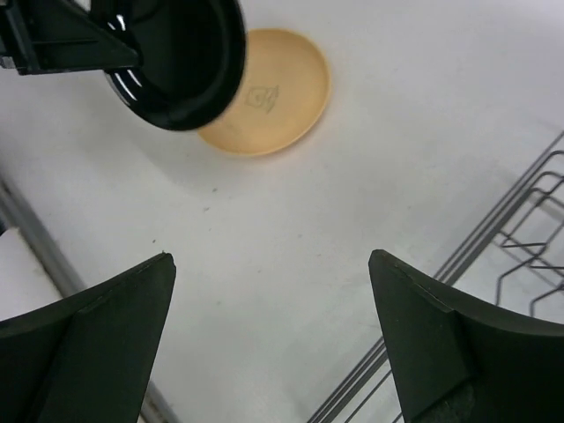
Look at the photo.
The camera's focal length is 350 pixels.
How far am I from the black plate at [184, 62], measured at the fingertips?
(A) 237mm
(B) 1598mm
(C) 447mm
(D) 846mm
=> A
How far am I from the tan plate at [282, 87], measured at the fingertips?
(A) 180mm
(B) 388mm
(C) 264mm
=> B
